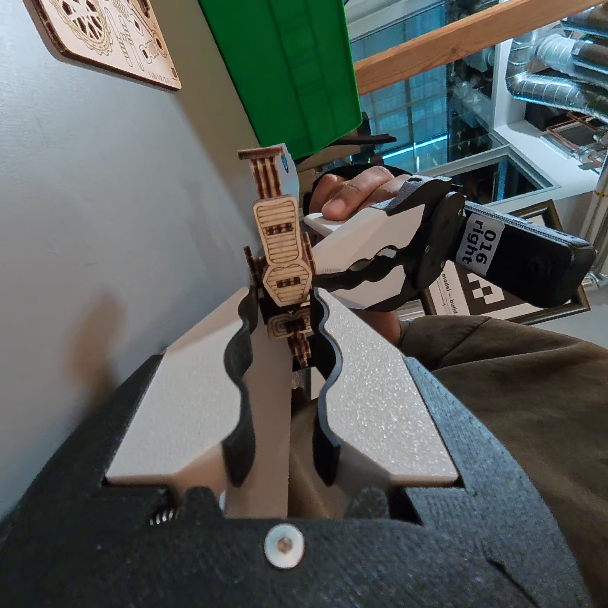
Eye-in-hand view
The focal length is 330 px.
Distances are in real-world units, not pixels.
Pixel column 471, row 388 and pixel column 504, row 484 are 29.0 cm apart.
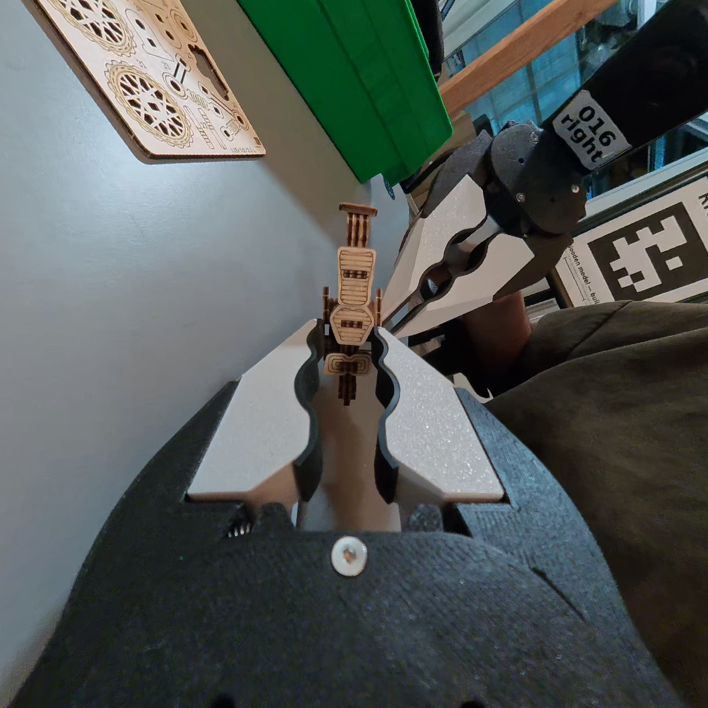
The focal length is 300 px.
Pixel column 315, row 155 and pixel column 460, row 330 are 26.0 cm apart.
